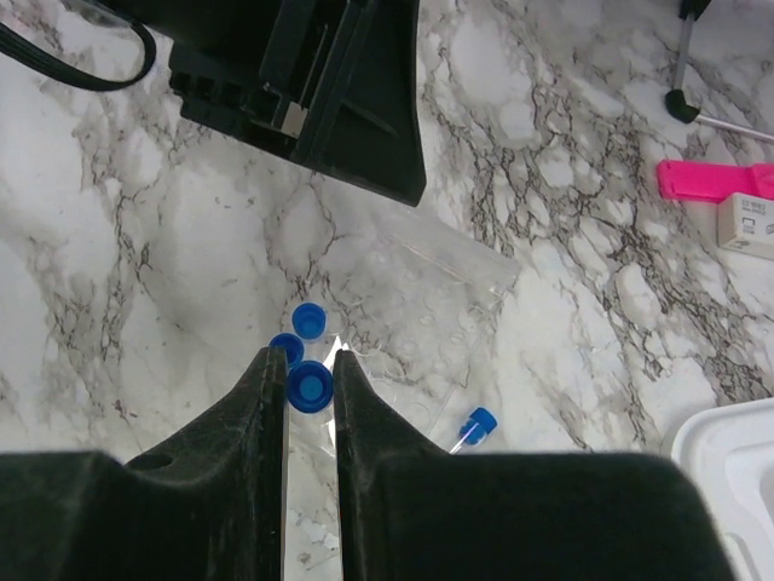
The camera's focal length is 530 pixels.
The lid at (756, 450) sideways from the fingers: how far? Probably 21.3 cm right.
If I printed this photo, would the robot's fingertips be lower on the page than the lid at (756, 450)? No.
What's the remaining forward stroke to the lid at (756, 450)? 2.2 cm forward.
